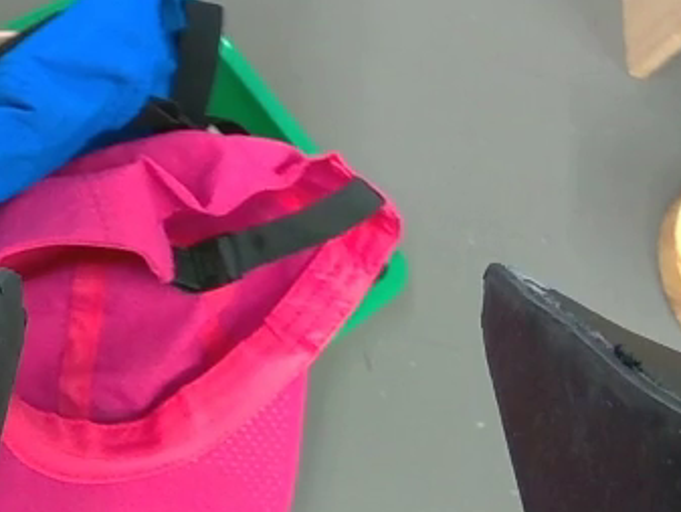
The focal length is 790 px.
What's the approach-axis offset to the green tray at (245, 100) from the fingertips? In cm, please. Approximately 25.1 cm.
